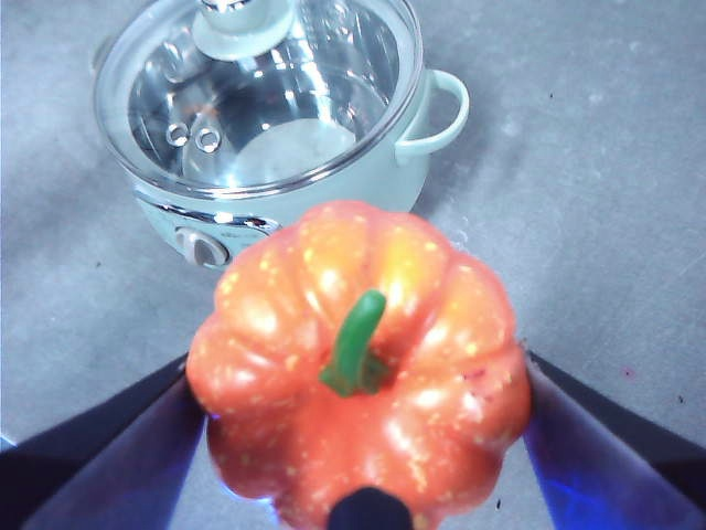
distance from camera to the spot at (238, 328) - 105 mm
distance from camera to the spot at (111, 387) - 405 mm
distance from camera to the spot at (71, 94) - 576 mm
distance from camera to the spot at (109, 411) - 95 mm
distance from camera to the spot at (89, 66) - 597 mm
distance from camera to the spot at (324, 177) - 313 mm
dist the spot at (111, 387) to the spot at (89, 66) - 405 mm
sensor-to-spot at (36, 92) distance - 584 mm
